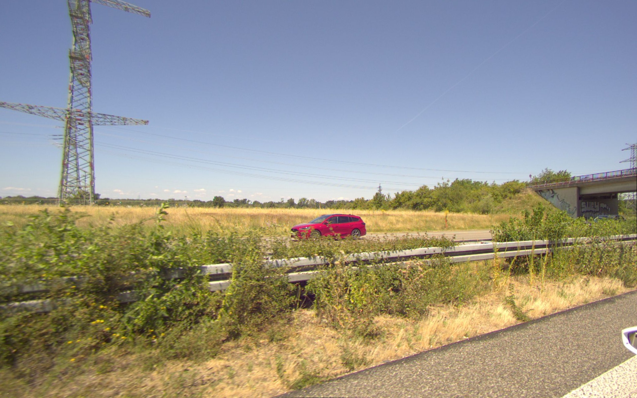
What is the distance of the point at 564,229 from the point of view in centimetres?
782

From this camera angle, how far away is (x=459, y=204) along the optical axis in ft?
229

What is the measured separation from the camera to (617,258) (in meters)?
7.12

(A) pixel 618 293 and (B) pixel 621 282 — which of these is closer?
(A) pixel 618 293

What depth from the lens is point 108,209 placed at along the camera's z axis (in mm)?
26748

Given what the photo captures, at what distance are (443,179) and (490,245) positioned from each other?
7870cm

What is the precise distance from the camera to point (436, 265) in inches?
219

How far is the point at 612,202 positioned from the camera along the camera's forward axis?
201 ft

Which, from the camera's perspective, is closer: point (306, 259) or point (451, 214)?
point (306, 259)

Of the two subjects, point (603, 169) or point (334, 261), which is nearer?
point (334, 261)

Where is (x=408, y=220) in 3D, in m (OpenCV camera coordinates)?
(9.37, 1.97, 35.09)

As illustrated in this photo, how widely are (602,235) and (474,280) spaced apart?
4410 mm

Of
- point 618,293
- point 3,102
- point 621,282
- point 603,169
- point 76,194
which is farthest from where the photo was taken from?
point 3,102

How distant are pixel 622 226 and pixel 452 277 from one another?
28.9 ft

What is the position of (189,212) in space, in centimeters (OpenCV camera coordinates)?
(-1064, 86, 2656)

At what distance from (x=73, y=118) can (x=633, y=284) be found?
9916cm

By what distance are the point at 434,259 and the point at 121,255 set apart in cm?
462

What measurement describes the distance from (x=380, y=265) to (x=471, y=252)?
2.31 m

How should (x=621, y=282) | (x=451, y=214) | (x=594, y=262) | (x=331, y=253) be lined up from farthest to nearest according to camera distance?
1. (x=451, y=214)
2. (x=594, y=262)
3. (x=621, y=282)
4. (x=331, y=253)

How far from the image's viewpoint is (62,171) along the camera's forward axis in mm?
76495

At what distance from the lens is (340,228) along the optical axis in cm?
1865

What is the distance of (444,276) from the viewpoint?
505 centimetres

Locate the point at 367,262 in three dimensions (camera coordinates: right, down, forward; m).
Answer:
(0.70, 0.88, 4.91)
